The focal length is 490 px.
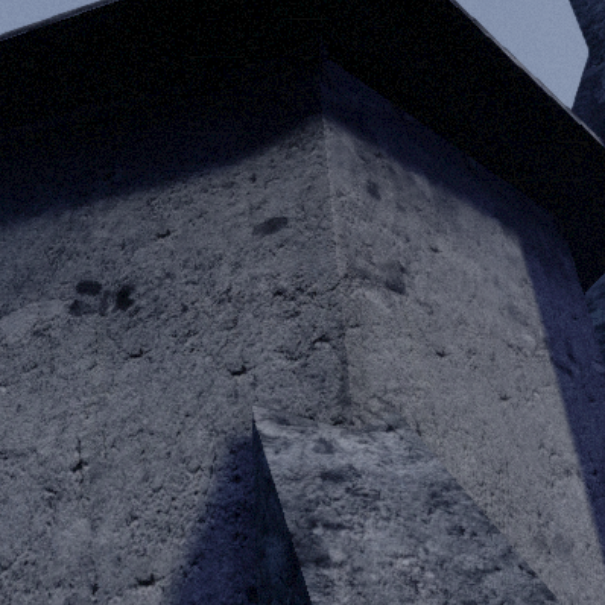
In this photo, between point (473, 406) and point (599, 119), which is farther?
point (599, 119)

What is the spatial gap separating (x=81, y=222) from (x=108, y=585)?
2053 mm

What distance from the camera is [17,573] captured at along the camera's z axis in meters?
2.03

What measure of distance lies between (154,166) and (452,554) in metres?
2.62

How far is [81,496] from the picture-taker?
215 centimetres

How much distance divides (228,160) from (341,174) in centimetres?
66

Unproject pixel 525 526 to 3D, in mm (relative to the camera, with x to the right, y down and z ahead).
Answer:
(1185, 1201, 2542)

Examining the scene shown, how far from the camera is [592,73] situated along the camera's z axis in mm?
7098

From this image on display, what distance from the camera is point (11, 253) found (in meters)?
2.97

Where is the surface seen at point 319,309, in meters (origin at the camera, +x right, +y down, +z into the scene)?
(0.08, 0.04, 2.34)

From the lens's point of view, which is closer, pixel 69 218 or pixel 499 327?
pixel 69 218

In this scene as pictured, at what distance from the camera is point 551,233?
453 cm

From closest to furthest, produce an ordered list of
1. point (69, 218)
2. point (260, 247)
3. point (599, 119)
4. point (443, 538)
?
point (443, 538) → point (260, 247) → point (69, 218) → point (599, 119)

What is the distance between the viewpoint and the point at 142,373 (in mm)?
2385

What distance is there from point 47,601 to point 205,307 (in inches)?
60.8

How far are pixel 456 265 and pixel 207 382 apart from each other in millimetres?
1799

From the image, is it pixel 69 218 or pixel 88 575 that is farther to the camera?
pixel 69 218

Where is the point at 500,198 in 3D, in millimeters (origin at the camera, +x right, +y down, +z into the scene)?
(1548, -789, 4102)

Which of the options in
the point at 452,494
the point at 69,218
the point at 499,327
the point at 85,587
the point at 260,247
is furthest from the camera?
the point at 499,327

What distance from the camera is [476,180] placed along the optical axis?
393 cm

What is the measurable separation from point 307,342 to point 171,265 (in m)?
0.92

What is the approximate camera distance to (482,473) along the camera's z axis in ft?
8.18

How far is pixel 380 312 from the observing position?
2.50 meters
